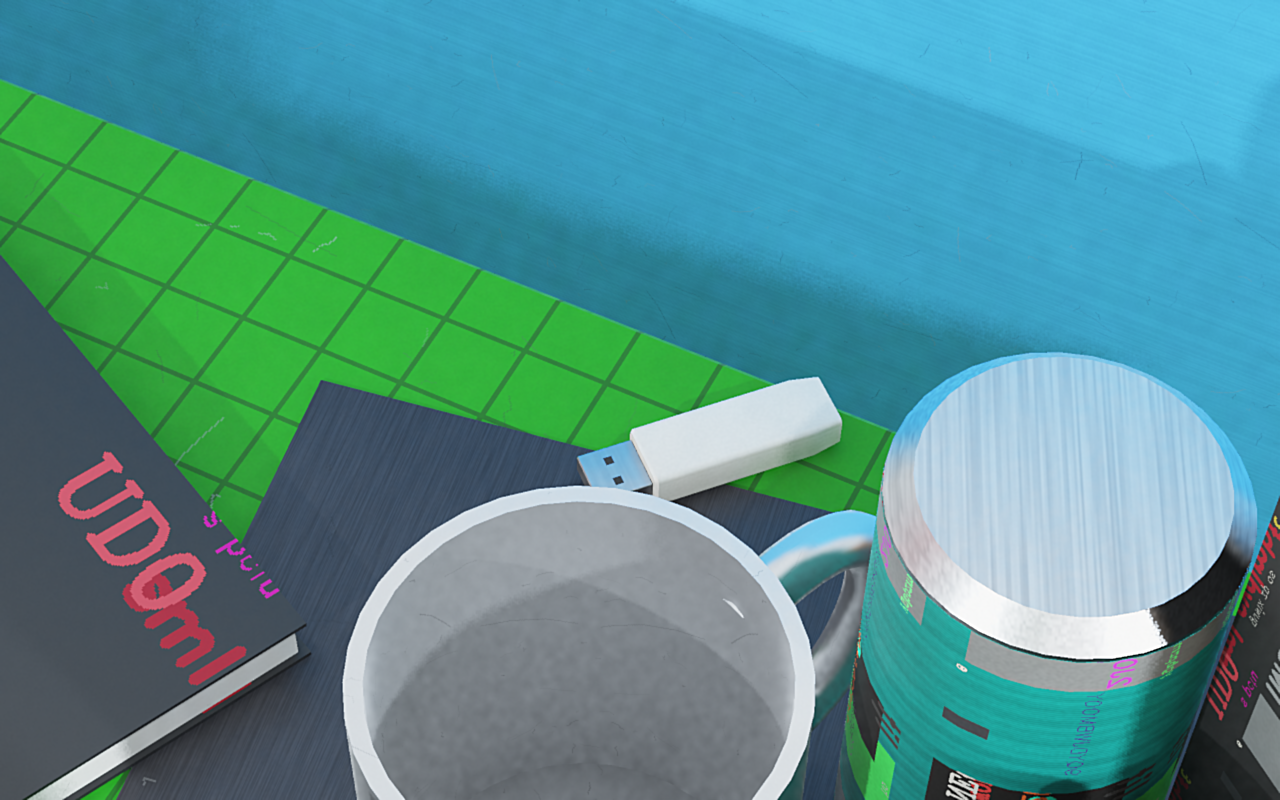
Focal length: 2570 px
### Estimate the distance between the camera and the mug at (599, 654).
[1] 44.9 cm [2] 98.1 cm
1

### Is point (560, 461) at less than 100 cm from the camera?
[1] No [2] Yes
2

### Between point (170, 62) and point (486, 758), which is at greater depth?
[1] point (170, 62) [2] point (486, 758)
1

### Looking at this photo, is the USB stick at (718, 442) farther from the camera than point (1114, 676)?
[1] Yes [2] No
1

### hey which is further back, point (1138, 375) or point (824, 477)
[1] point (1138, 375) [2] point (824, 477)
2

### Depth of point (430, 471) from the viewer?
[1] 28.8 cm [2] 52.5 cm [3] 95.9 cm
2

